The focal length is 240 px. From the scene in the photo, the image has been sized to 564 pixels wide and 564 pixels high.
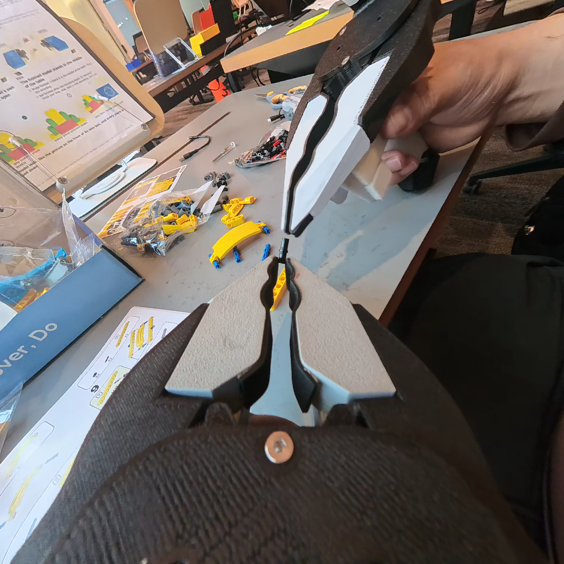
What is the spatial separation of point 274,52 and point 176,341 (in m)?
0.81

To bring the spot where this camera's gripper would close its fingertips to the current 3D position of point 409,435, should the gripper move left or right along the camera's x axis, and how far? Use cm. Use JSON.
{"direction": "right", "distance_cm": 3.0}

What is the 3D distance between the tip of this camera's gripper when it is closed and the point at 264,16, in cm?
96.1

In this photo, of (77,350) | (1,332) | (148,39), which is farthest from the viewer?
(148,39)

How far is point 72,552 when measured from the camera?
38mm

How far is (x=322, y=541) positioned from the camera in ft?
0.13

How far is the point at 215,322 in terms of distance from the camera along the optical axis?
86 mm

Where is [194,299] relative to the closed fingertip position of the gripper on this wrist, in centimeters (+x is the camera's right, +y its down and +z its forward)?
(-8.5, 3.2, 7.8)

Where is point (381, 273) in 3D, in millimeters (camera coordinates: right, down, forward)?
(75, -6, 178)

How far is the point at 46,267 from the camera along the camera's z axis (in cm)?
28.0

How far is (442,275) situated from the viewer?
255mm

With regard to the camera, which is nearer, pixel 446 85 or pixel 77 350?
pixel 446 85

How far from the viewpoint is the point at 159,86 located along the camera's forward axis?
150.7 centimetres

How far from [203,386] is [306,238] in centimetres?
18.5

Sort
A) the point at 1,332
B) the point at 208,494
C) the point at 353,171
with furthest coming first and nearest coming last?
the point at 1,332 > the point at 353,171 > the point at 208,494

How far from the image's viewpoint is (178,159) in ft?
1.73

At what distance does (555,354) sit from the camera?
0.18 metres

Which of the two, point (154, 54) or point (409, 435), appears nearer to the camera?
point (409, 435)

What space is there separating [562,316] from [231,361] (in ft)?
0.90

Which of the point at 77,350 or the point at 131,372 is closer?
the point at 131,372

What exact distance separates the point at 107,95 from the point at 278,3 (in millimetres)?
639

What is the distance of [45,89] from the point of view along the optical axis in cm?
42.2

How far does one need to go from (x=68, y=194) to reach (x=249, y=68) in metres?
4.83

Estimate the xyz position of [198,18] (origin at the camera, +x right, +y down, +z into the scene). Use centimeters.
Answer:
(-133.9, -420.6, 377.9)

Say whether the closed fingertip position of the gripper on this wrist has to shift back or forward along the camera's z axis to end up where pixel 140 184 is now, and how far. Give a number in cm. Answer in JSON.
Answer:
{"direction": "forward", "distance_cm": 35.5}

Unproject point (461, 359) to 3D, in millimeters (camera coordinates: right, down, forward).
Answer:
(156, 67, 205)

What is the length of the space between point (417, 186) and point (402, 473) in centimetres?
22.6
